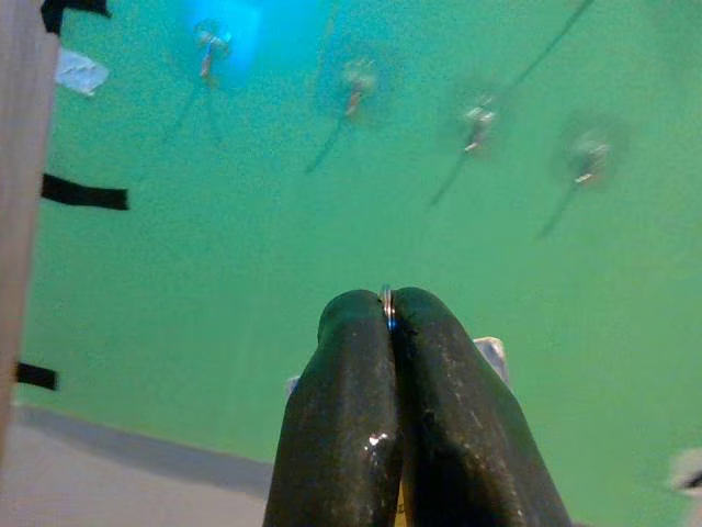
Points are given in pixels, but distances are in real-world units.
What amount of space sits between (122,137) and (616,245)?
37.7 cm

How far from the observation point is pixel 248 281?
1.106 ft

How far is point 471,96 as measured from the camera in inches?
12.33

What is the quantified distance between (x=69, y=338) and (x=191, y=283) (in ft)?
0.35

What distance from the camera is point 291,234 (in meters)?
0.33

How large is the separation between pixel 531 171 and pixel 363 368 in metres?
0.30

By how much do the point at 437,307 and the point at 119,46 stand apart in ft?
1.02

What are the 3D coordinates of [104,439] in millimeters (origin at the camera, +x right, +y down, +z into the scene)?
(-208, 154, 375)

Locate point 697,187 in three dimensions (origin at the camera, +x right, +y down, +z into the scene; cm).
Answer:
(26.5, -5.4, 33.9)

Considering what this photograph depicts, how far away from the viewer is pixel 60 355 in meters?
0.35

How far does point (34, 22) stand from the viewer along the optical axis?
0.29 m

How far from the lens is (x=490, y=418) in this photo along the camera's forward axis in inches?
2.35

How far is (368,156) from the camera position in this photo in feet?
1.05

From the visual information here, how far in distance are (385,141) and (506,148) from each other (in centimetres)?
8.9

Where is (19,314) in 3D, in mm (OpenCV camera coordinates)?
(-251, 43, 337)

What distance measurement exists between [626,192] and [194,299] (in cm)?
33.9

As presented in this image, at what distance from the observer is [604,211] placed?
1.111 feet

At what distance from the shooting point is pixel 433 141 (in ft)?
1.04
